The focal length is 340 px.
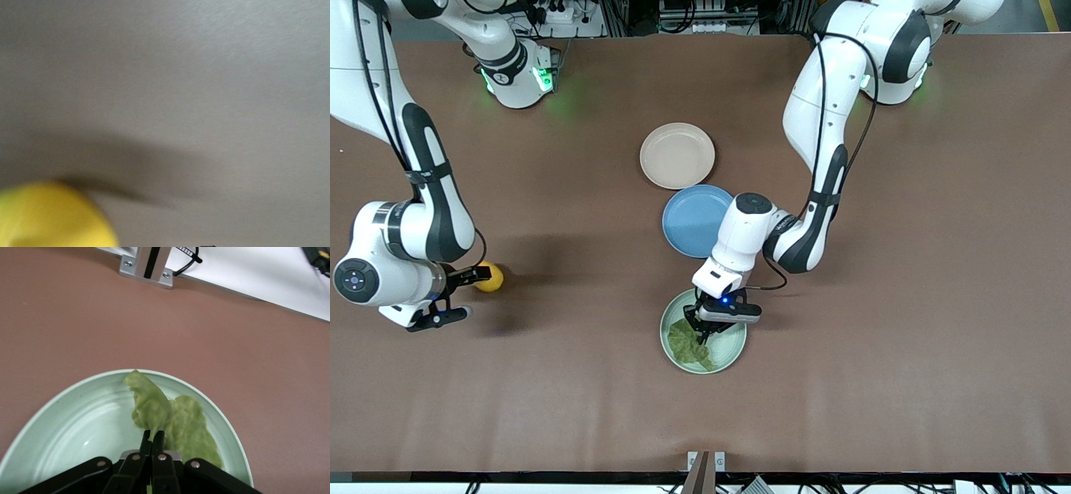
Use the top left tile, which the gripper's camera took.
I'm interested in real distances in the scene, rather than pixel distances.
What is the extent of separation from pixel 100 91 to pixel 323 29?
110mm

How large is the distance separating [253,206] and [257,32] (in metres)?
0.100

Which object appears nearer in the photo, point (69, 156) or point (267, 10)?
point (267, 10)

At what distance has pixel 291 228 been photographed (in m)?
0.210

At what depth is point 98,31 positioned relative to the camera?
0.157 m

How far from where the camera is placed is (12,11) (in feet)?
0.492

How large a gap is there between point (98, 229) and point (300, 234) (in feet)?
0.405

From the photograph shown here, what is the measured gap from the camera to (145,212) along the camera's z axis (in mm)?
198

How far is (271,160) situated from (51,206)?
121 mm

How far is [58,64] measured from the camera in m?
0.161

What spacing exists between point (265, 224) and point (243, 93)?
8.5 cm

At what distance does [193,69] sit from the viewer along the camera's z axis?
168 mm

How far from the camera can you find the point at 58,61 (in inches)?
6.32

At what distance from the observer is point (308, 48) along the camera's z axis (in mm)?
169

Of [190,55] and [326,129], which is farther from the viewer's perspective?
[326,129]

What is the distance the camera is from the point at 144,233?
0.669 ft

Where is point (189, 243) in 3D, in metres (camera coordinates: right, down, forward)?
(0.015, 0.074, 0.209)

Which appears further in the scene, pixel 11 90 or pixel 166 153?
pixel 166 153

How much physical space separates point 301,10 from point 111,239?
14.8cm

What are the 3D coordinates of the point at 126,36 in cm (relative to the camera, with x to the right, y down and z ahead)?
(-1.8, -4.1, 15.9)

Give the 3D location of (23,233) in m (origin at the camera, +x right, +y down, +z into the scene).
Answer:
(-0.068, 0.053, 0.153)
